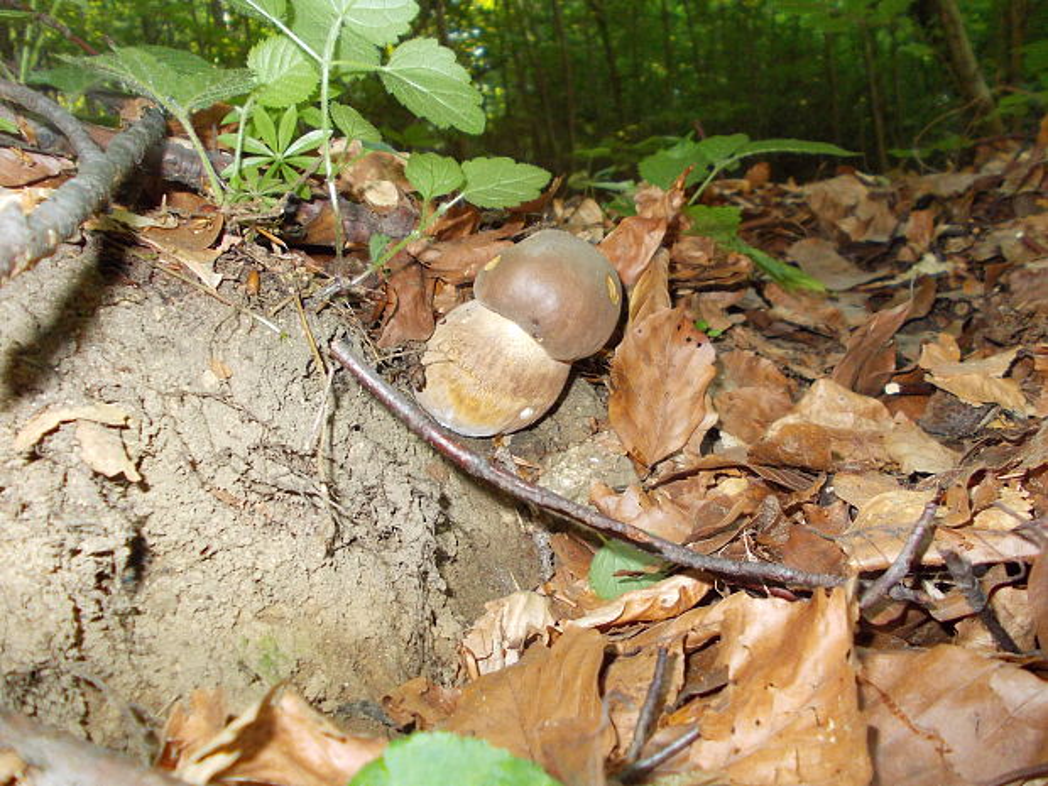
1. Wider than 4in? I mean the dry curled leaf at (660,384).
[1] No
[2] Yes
1
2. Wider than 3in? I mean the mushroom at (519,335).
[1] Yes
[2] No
2
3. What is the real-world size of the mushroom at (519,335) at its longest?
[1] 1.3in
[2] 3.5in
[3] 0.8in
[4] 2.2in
2
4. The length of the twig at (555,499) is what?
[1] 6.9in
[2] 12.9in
1
